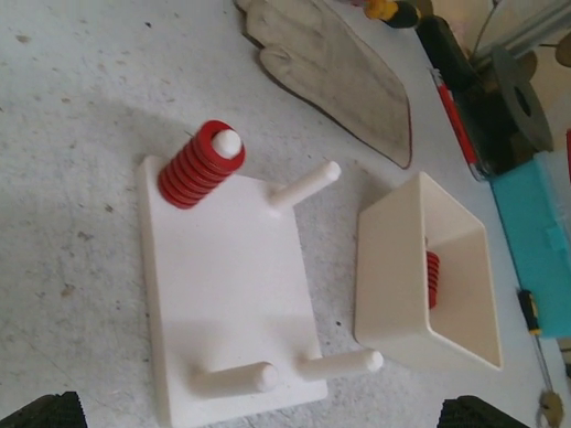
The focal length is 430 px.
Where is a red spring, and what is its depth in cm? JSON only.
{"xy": [197, 168], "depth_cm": 22.6}
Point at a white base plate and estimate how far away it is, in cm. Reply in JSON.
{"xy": [229, 303], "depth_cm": 26.4}
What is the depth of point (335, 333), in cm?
33.9
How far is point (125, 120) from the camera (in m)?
0.27
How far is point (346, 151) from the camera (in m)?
0.43
